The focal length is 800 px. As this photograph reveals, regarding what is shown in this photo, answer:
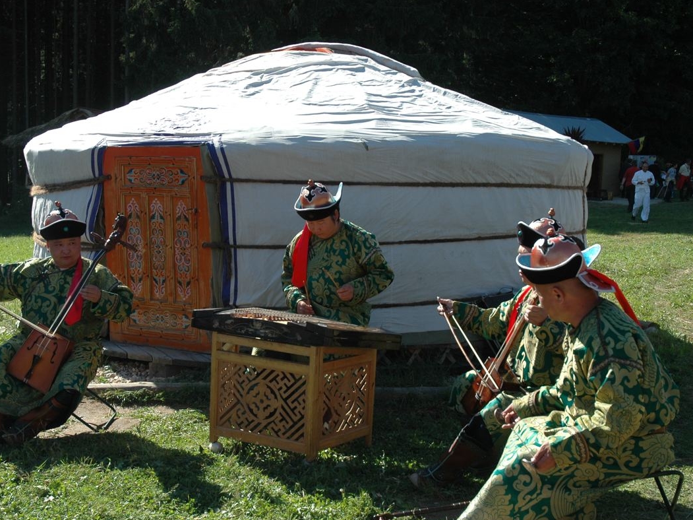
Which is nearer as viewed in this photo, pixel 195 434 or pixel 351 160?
pixel 195 434

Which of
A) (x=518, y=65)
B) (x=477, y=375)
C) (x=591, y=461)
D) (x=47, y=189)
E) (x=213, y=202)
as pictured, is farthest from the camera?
(x=518, y=65)

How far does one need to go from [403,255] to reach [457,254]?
0.45 metres

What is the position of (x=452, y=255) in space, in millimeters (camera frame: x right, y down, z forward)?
(772, -31, 5841)

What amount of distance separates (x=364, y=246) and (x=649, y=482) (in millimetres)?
1826

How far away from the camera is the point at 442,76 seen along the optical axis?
718 inches

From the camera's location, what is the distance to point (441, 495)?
3.49 meters

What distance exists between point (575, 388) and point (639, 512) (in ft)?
3.98

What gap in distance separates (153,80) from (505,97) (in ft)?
39.3

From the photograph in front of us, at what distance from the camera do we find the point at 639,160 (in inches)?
843

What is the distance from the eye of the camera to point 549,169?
6241mm

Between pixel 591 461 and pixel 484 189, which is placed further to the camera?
pixel 484 189

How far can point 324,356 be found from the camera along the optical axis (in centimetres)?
397

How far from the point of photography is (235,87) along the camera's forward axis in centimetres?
642

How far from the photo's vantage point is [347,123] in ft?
18.5

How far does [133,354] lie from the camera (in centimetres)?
551

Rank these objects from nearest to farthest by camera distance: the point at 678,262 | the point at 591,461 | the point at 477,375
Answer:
1. the point at 591,461
2. the point at 477,375
3. the point at 678,262

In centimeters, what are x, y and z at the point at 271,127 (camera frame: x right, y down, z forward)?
(-51, -89, 543)

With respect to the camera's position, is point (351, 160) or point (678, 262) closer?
point (351, 160)

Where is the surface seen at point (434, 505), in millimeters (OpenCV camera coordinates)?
(375, 1038, 3396)

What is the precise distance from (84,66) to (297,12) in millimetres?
9768

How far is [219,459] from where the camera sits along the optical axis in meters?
3.86

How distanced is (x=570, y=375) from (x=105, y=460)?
2.30 m
